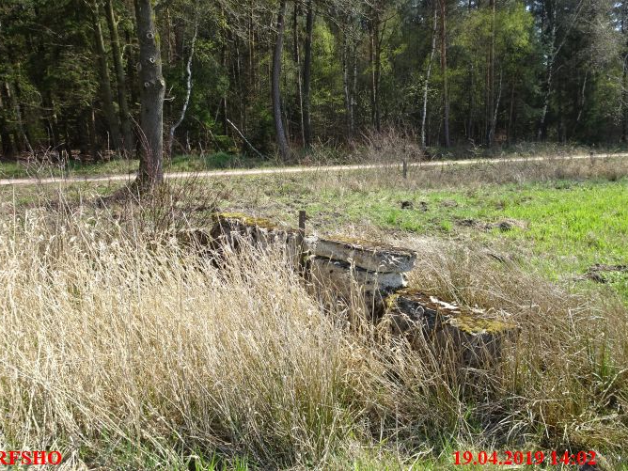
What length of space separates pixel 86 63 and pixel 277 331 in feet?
70.3

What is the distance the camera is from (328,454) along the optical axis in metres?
2.30

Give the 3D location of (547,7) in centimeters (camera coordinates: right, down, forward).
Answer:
(1926, -1884, 3653)

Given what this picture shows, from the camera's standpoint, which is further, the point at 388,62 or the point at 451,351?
the point at 388,62

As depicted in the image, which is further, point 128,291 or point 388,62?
point 388,62

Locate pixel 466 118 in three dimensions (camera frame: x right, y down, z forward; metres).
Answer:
(13.87, -10.59, 40.20)

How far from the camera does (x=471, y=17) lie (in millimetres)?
30566

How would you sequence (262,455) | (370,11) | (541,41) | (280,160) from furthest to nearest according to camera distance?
(541,41)
(370,11)
(280,160)
(262,455)

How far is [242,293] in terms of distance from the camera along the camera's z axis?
9.79 feet

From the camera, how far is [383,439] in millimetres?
2621

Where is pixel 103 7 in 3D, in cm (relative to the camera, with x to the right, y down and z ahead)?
(-852, -927, 1791)

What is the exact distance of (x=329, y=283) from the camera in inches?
147

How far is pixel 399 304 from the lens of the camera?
11.0ft

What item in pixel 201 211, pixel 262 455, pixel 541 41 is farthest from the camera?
pixel 541 41

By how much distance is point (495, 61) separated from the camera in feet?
110

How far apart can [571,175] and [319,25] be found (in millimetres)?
22700

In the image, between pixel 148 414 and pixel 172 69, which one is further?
pixel 172 69

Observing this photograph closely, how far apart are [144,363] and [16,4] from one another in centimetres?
2328

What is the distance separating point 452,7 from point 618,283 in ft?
103

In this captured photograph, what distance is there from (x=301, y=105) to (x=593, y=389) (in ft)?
85.6

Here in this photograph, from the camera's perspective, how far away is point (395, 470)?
2265mm

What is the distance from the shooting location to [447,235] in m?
7.38

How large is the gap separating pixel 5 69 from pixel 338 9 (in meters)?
16.9
